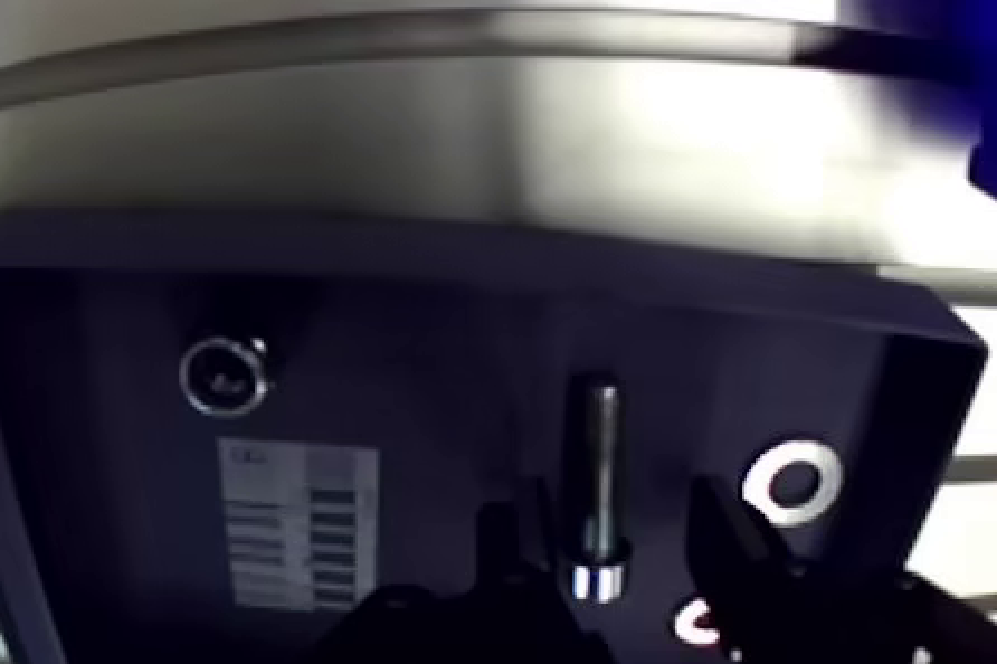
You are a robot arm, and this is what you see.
For a two-finger grasp, how wide is the barcode label?
a: 0.9 inches b: 1.4 inches
b: 1.4 inches
What's the z-distance of the washer at (801, 450) from the camera?
a: 3.3 inches b: 7.1 inches c: 2.3 inches d: 4.9 inches
b: 7.1 inches
